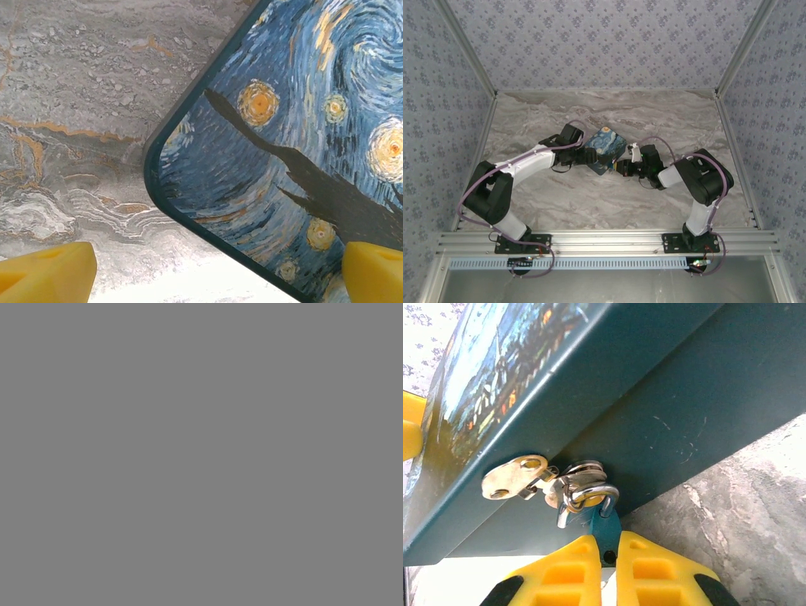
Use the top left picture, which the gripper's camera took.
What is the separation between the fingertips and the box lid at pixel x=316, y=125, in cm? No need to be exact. Right now, the box lid at pixel x=316, y=125 is 5 centimetres from the gripper tips.
